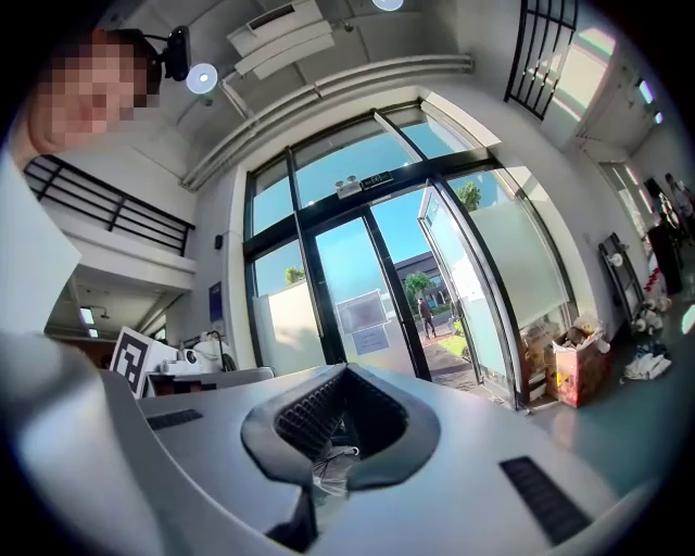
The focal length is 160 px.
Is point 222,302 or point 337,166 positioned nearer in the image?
point 222,302

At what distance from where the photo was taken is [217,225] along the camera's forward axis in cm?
187.0

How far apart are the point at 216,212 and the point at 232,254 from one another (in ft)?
3.169

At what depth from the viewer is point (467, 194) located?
147.8 cm

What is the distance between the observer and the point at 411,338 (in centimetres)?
128.4

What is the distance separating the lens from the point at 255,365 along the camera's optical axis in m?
1.513

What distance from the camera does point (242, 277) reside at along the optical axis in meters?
1.769

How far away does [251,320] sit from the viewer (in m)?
1.683

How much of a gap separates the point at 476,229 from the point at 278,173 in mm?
2836

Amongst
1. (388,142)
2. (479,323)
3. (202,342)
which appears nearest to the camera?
(202,342)

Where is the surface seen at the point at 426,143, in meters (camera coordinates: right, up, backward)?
(1.174, 2.045, -1.872)

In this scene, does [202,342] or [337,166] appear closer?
[202,342]

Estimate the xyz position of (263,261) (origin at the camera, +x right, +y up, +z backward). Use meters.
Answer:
(-1.048, 0.252, -1.912)

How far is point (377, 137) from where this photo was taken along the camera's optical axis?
1982 mm

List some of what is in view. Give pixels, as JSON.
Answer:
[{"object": "clear scrap", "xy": [332, 469]}]

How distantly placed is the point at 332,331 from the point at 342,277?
0.525 metres

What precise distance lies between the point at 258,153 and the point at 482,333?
4066 mm

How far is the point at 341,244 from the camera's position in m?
1.657
